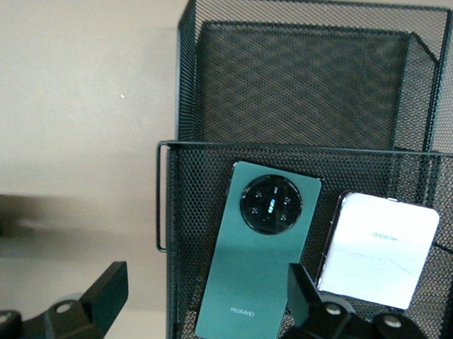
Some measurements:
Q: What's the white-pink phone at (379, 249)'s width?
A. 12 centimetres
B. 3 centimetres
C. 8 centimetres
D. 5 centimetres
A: C
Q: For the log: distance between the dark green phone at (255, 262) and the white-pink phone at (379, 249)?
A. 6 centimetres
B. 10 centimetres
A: B
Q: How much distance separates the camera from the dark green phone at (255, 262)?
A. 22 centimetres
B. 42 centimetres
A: A
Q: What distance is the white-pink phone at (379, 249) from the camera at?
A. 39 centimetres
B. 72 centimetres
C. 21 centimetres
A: C
